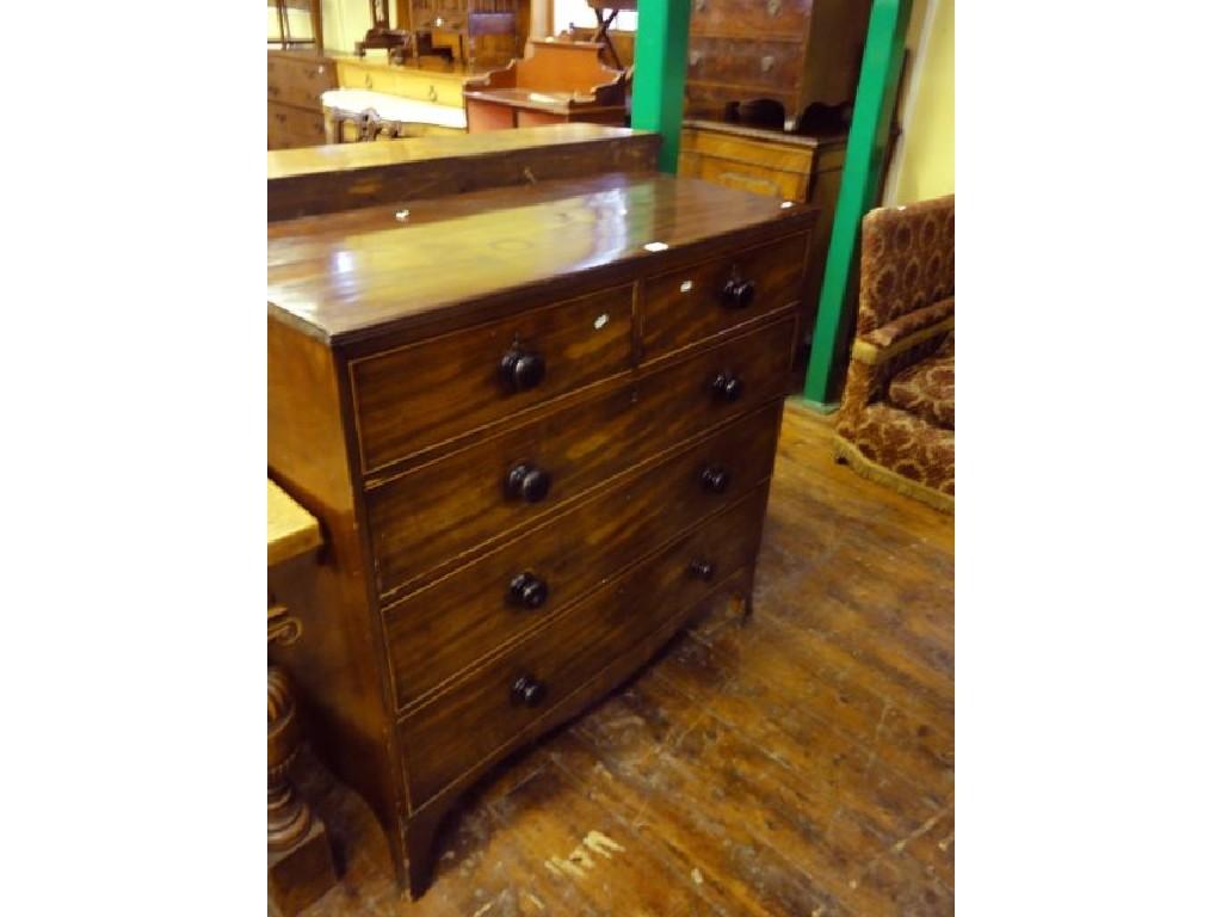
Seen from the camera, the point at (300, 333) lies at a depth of 139 centimeters.
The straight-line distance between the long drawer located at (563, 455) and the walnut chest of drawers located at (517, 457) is 12 centimeters.
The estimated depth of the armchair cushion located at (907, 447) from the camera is 339 centimeters.
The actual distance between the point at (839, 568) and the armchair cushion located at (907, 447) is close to 62 centimeters.
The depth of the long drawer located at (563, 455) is 180 centimeters.
